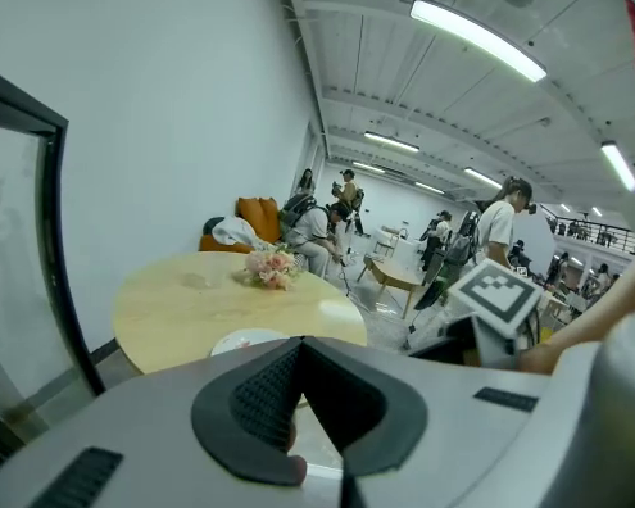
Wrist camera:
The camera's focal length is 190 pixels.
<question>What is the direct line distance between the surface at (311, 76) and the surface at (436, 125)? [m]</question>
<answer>Roughly 2.23 meters in a straight line.</answer>
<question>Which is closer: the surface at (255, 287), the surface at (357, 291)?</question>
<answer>I'd say the surface at (255, 287).</answer>
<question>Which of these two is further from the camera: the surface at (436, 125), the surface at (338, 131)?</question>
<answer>I'd go with the surface at (338, 131).</answer>
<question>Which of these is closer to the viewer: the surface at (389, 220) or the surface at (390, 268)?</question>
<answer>The nearer one is the surface at (390, 268).</answer>
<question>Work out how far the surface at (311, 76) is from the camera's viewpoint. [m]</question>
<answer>Its depth is about 2.34 meters.</answer>
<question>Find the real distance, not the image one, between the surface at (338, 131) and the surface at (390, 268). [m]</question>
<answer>They're about 3.67 meters apart.</answer>
